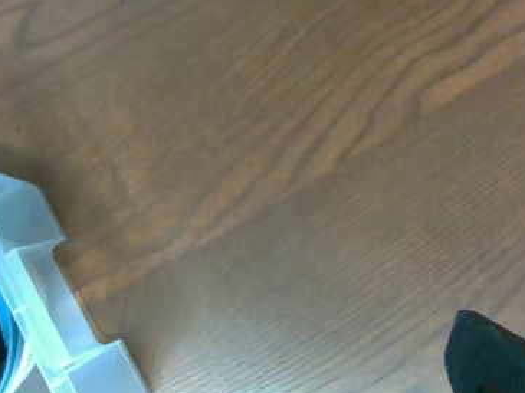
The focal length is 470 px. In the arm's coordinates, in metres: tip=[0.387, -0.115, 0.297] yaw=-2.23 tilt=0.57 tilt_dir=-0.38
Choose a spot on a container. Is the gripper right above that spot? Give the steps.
Container: at (82, 392)
Going straight down, the gripper lands at: (282, 258)
Gap right in the picture ≈ -0.127 m
Gap up in the picture ≈ -0.083 m
Picture right, in the arm's axes = (cos(yaw), sin(yaw)) = (cos(-2.23), sin(-2.23)) = (-0.612, -0.790)
Picture up, in the arm's axes = (-sin(yaw), cos(yaw)) = (0.790, -0.612)
Move = gap right × picture right + gap up × picture up = -0.127 × (-0.612, -0.790) + (-0.083) × (0.790, -0.612) = (0.012, 0.151) m
Goal = tip + move = (0.387, -0.115) + (0.012, 0.151) = (0.399, 0.036) m
Distance to move = √(0.012² + 0.151²) = 0.151 m
Lined up (within 0.02 m)? 0.151 ≥ 0.02, so no
